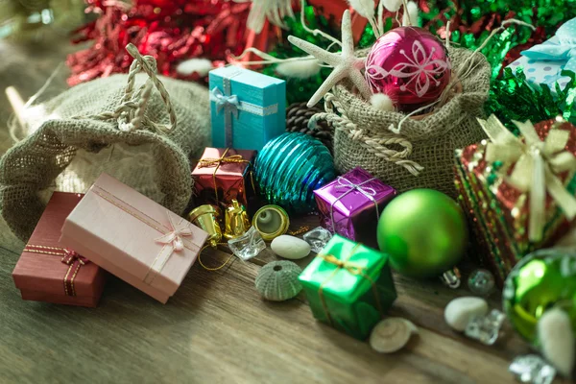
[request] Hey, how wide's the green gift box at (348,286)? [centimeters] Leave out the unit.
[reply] 5
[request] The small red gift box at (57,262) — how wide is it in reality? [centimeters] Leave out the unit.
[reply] 5
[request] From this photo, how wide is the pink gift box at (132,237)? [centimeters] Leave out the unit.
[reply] 5
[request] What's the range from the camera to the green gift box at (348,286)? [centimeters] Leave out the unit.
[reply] 48
